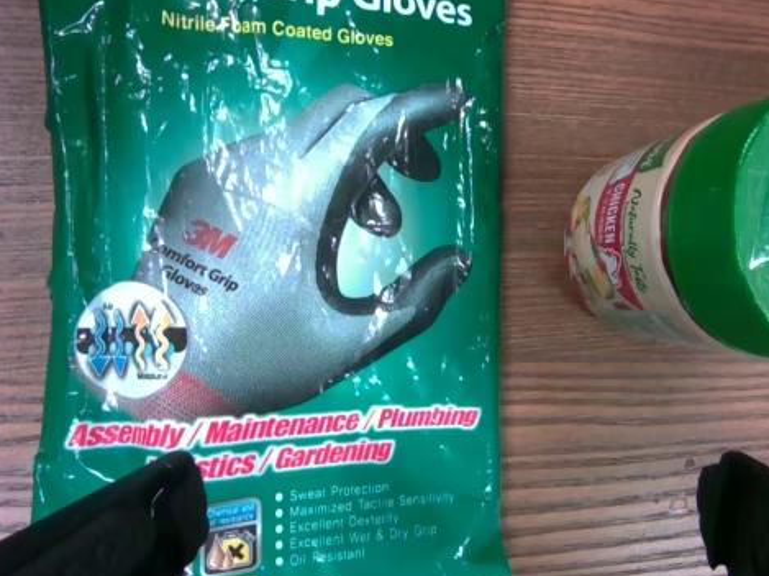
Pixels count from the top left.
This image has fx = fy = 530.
### Would the fingertips undershoot the packet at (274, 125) if the gripper advanced 120 millimeters? True or false?
false

### Where the green-lidded jar at (763, 235) currently is, that's where the packet at (274, 125) should go; what's the move in the camera's left/right, up/down and forward/back directions?
right: 120 millimeters, then down: 36 millimeters, then back: 39 millimeters

